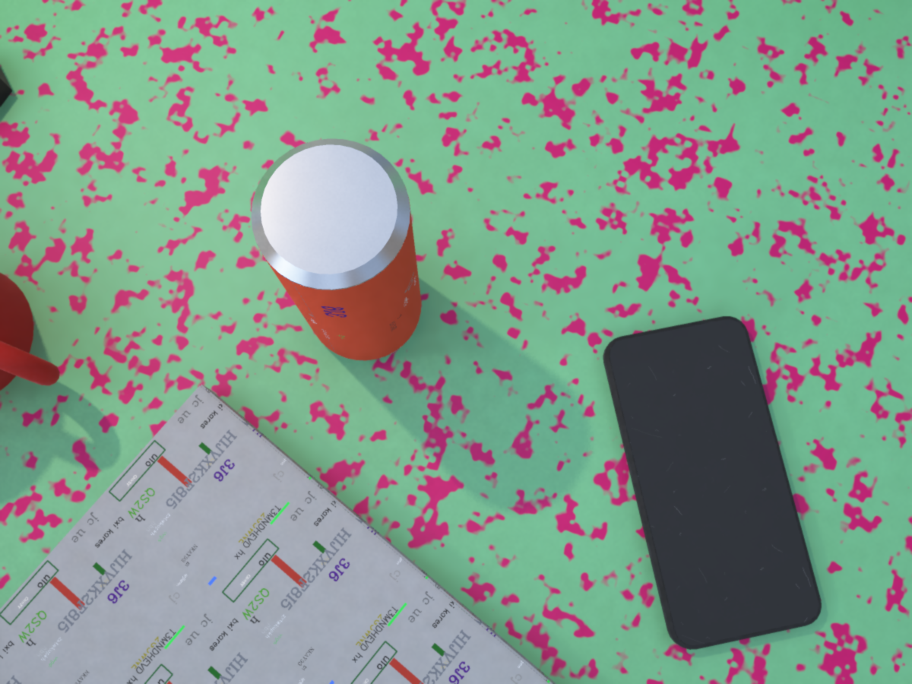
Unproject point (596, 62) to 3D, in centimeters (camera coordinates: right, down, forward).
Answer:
(7.1, -14.0, 46.1)

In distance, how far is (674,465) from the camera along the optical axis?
1.350ft

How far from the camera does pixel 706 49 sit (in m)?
0.46

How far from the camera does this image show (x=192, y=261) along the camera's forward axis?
438 millimetres

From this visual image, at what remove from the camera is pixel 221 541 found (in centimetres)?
39.2

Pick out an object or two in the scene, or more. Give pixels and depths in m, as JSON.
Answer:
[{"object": "can", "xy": [342, 245], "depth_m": 0.300}]

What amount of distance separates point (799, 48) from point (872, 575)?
10.16 inches

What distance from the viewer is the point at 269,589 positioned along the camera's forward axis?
0.39 m

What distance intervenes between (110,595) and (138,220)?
174 mm

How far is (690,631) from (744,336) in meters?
0.13

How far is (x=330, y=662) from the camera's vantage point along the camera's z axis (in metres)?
0.38

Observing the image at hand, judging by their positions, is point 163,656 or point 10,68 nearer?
point 163,656

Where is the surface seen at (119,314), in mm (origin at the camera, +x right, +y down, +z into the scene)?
(-158, -13, 432)

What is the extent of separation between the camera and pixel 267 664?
382mm

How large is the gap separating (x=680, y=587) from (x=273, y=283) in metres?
0.23

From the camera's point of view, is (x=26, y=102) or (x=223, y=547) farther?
(x=26, y=102)

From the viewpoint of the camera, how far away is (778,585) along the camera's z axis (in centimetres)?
40.1

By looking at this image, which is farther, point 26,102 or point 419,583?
point 26,102
